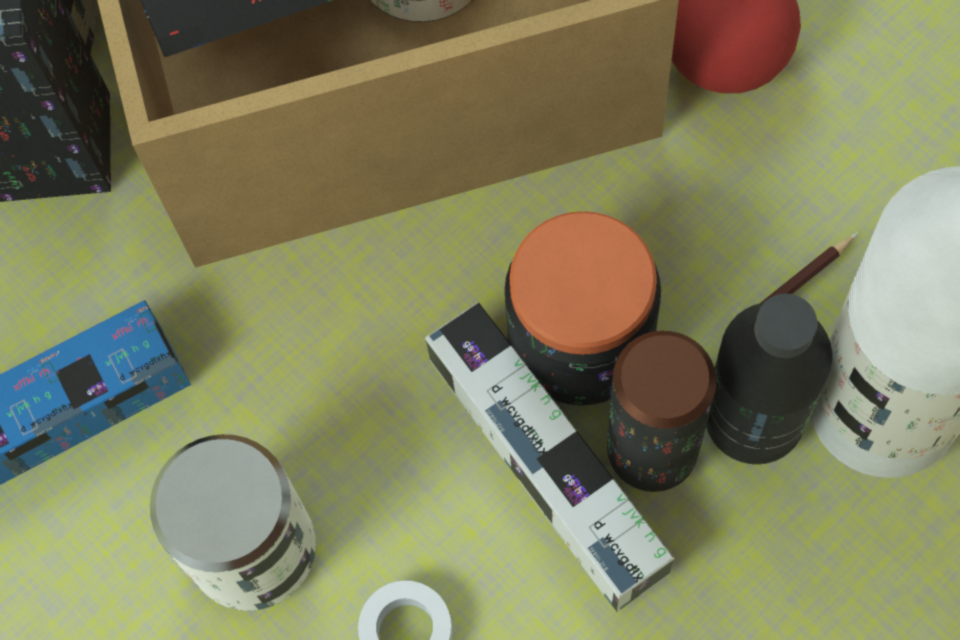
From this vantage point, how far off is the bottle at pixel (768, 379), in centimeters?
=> 91.7
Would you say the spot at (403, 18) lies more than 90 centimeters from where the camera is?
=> yes
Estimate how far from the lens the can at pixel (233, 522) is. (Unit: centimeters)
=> 92.0
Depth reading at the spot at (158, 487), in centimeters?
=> 92.8
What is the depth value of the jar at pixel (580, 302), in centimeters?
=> 96.5
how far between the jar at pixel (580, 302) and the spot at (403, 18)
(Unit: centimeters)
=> 27.0
